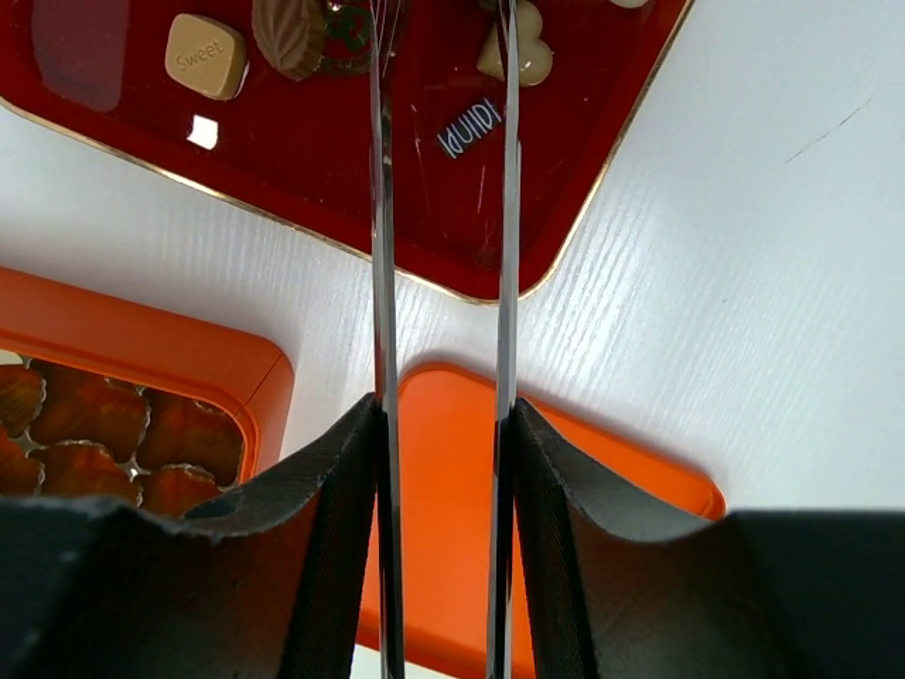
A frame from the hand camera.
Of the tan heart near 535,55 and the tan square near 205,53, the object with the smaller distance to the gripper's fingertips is the tan heart.
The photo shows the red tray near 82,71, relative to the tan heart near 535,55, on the left.
